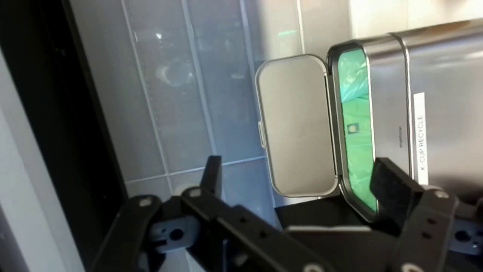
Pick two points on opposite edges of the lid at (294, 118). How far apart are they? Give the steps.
True size ≈ 23.1 cm
Endpoints: (289, 57), (302, 196)
Size in the image = √((302 - 289)² + (196 - 57)²) = 140 px
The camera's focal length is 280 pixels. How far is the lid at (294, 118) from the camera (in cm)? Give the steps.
Distance from the camera = focal length · true size / size in the image = 280 · 23.1 / 140 = 46.2 cm
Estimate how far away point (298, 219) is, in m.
0.41
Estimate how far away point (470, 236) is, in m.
0.11
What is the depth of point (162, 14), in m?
0.50
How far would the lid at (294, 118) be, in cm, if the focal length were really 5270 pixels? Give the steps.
Distance from the camera = focal length · true size / size in the image = 5270 · 23.1 / 140 = 869.6 cm
